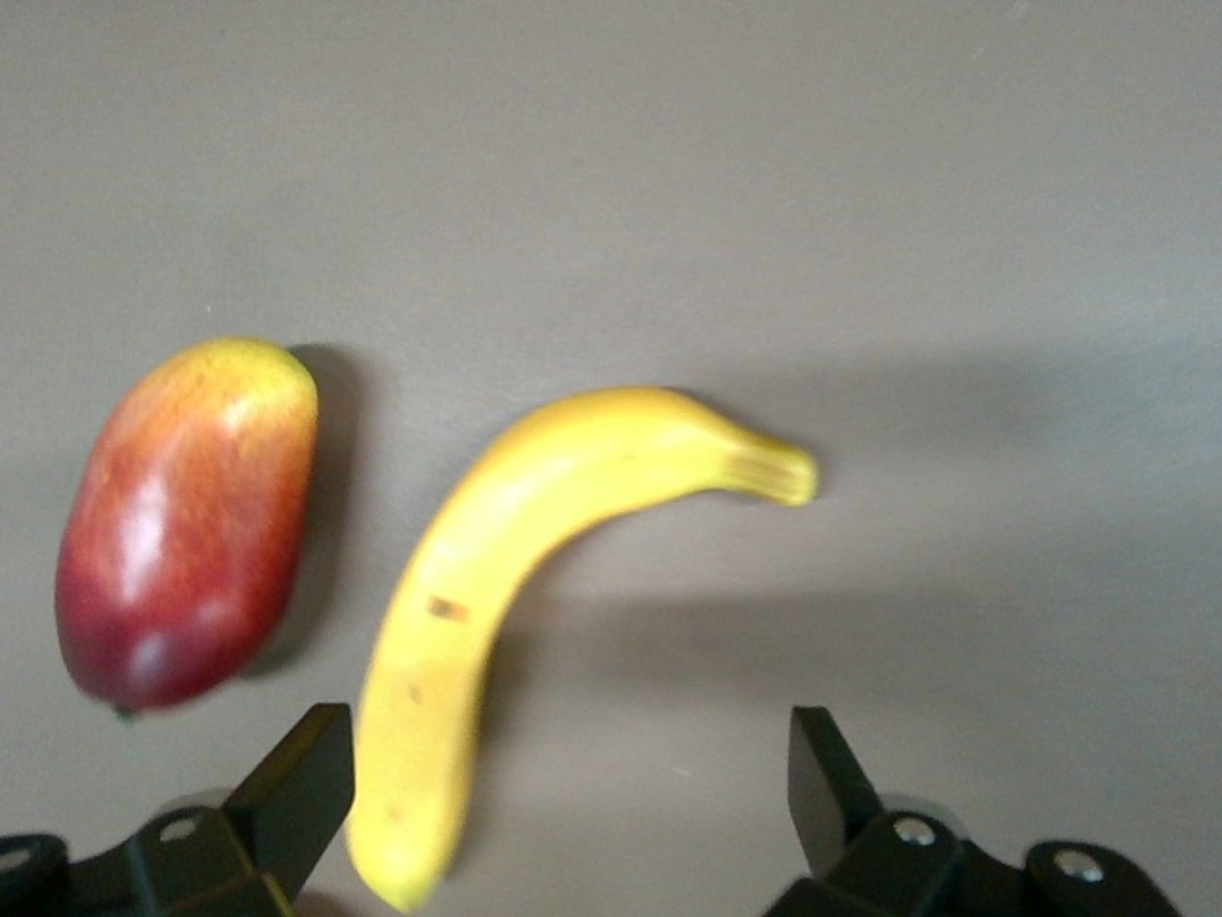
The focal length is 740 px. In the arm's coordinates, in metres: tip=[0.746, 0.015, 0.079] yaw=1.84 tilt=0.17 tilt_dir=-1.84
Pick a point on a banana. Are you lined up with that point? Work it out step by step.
Banana: pixel (516, 574)
Where the gripper would land: (621, 657)
Offset right in the picture ≈ -0.025 m
Offset up in the picture ≈ 0.032 m
Picture right, in the arm's axes = (cos(yaw), sin(yaw)) = (cos(1.84), sin(1.84)) = (-0.266, 0.964)
Picture up, in the arm's axes = (-sin(yaw), cos(yaw)) = (-0.964, -0.266)
Move = offset right × picture right + offset up × picture up = -0.025 × (-0.266, 0.964) + 0.032 × (-0.964, -0.266) = (-0.024, -0.033) m
New position = tip + move = (0.746, 0.015) + (-0.024, -0.033) = (0.722, -0.018) m
Distance to move = √((-0.024)² + (-0.033)²) = 0.041 m
Lined up (within 0.02 m)? 0.041 ≥ 0.02, so no
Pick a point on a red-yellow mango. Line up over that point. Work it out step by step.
Red-yellow mango: pixel (182, 516)
Where the gripper would land: (621, 657)
Offset right in the picture ≈ -0.116 m
Offset up in the picture ≈ 0.051 m
Picture right, in the arm's axes = (cos(yaw), sin(yaw)) = (cos(1.84), sin(1.84)) = (-0.266, 0.964)
Picture up, in the arm's axes = (-sin(yaw), cos(yaw)) = (-0.964, -0.266)
Move = offset right × picture right + offset up × picture up = -0.116 × (-0.266, 0.964) + 0.051 × (-0.964, -0.266) = (-0.018, -0.125) m
New position = tip + move = (0.746, 0.015) + (-0.018, -0.125) = (0.728, -0.110) m
Distance to move = √((-0.018)² + (-0.125)²) = 0.126 m
Lined up before moving (within 0.02 m)? 0.126 ≥ 0.02, so no
